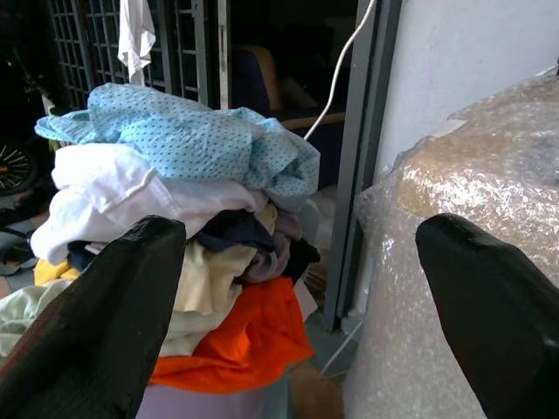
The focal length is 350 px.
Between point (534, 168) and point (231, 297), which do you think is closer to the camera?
point (534, 168)

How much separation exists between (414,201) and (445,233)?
24.5 cm

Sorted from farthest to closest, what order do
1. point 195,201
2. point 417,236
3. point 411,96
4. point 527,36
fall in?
point 411,96
point 527,36
point 195,201
point 417,236

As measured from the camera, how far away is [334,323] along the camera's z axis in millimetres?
1180

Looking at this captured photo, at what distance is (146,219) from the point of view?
96 mm

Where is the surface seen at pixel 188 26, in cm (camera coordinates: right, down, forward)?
(-33.2, -64.5, 127.8)

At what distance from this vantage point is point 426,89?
0.804 metres

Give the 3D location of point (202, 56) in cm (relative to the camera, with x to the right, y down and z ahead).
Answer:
(-28.2, -53.9, 128.4)

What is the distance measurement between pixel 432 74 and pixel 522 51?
16.7 cm

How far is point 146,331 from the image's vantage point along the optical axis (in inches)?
2.93

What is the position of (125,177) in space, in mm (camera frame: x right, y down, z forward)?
(-130, -23, 298)

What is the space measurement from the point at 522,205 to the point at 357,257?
2.629 ft

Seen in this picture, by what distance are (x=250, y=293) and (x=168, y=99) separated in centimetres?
20.8

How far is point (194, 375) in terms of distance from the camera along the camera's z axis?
0.293 meters

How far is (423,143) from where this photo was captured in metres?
0.339

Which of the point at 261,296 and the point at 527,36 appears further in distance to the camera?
the point at 527,36

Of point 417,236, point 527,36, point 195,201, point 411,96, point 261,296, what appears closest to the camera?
point 417,236

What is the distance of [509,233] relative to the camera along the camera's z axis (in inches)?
10.12

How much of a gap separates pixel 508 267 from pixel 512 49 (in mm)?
791

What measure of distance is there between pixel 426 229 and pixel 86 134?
35.7 cm

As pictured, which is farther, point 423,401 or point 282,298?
point 282,298

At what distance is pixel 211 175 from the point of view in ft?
0.991

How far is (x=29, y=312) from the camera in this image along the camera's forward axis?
1.080ft
